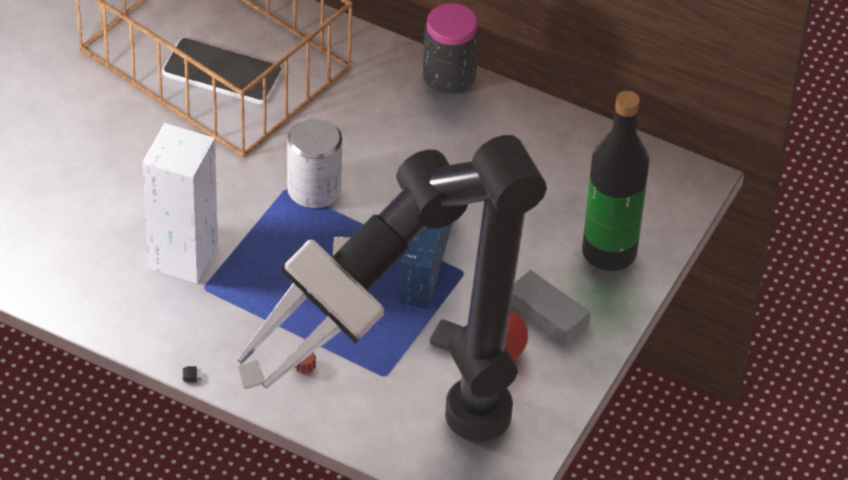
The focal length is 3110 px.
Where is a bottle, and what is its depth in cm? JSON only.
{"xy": [616, 191], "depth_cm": 409.9}
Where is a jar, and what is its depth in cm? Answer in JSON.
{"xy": [450, 48], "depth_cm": 435.0}
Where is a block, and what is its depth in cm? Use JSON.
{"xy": [549, 307], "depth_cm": 414.1}
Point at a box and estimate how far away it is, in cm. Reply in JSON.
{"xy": [180, 202], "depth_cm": 406.7}
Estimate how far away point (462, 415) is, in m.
4.012
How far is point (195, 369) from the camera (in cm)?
407.8
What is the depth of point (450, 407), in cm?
402.0
